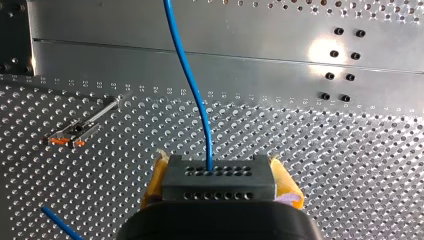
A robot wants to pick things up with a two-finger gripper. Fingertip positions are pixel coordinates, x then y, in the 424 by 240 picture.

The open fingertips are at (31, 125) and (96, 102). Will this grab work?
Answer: No

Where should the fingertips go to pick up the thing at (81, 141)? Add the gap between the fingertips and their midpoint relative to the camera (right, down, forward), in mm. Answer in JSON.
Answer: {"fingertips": [[73, 117], [75, 148]], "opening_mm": 35, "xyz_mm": [-146, 5, 317]}

